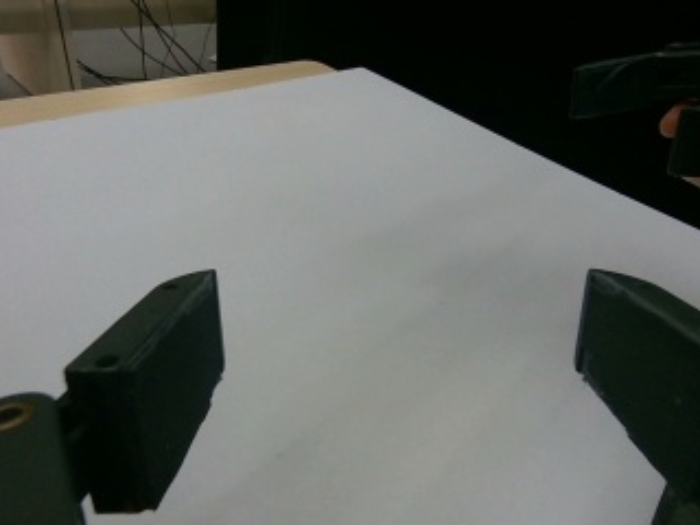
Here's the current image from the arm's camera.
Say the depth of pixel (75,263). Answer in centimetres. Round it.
It's about 29 centimeters away.
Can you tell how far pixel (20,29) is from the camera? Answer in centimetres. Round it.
Estimated at 140 centimeters.
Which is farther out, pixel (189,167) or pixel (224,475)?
Pixel (189,167), by depth.
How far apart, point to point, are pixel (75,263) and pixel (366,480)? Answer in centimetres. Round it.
Roughly 21 centimeters.
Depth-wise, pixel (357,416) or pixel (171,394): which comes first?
Going with pixel (171,394).
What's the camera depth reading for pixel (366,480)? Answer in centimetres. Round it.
Depth: 22 centimeters.
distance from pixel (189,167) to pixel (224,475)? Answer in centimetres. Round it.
Best guess: 26 centimeters.
